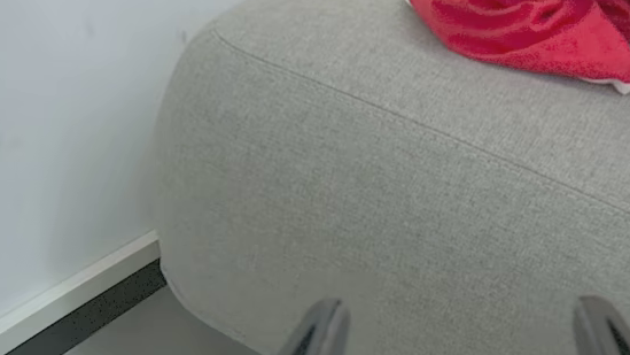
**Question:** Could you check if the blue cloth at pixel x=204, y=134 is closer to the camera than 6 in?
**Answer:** no blue cloth in view

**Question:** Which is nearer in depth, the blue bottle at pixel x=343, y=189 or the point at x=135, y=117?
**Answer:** not in frame

**Question:** Is the point at x=1, y=213 more in the foreground than the grey sofa at pixel x=574, y=210?
**Answer:** no

